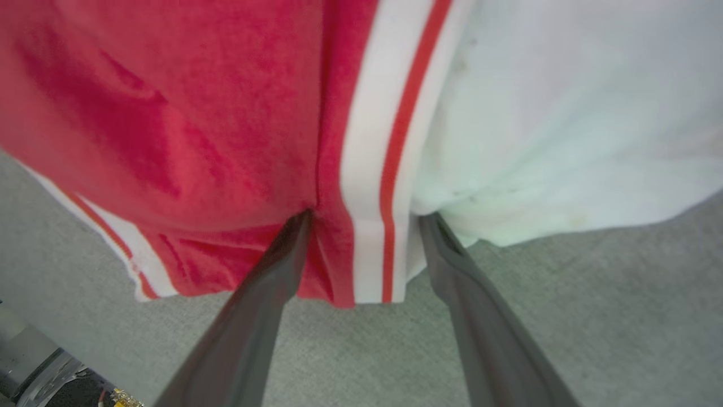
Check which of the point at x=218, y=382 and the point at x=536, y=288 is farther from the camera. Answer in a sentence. Of the two, the point at x=218, y=382 and the point at x=536, y=288, the farther is the point at x=536, y=288.
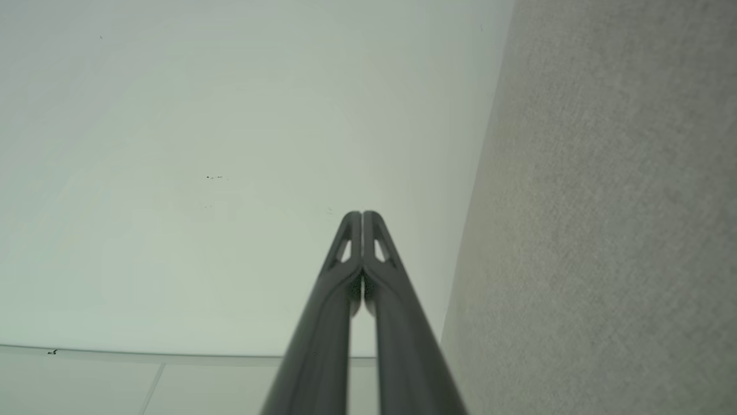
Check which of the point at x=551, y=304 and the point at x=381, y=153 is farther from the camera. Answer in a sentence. Of the two, the point at x=551, y=304 and the point at x=381, y=153, the farther is the point at x=381, y=153.
